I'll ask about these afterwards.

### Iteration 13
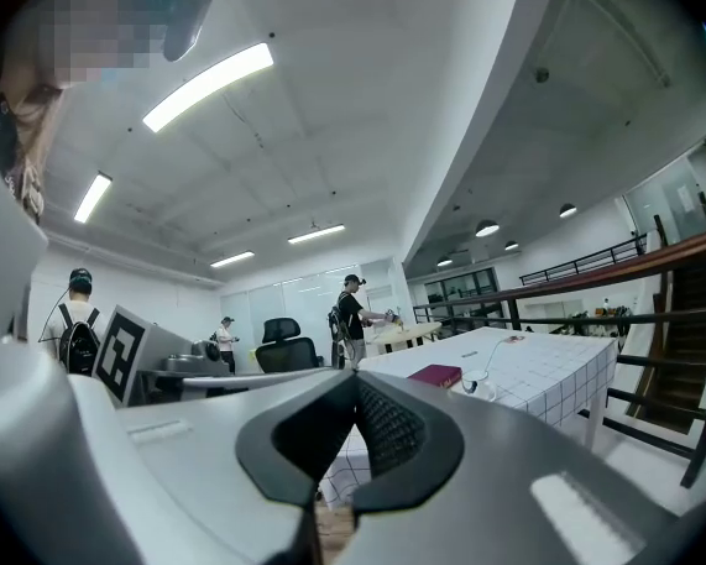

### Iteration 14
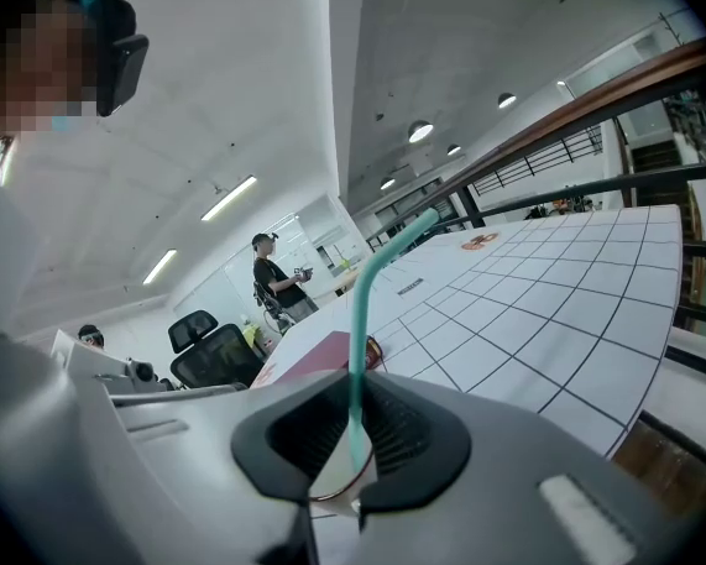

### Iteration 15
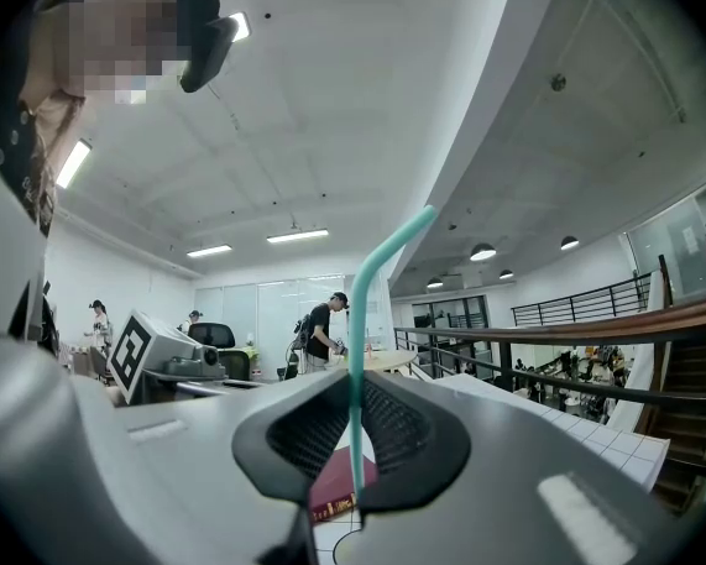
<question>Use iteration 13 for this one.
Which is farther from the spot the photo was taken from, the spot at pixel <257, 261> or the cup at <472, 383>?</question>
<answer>the spot at pixel <257, 261></answer>
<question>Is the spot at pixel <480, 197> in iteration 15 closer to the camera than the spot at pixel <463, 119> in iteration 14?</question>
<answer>yes</answer>
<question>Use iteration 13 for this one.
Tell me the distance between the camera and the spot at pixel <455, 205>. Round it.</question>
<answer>3.9m</answer>
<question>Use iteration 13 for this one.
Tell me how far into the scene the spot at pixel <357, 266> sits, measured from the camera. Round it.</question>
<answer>4.6m</answer>
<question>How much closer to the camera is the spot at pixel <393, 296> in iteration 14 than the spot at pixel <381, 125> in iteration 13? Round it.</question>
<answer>1.8m</answer>
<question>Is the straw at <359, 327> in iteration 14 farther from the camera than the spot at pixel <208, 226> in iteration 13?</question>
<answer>no</answer>
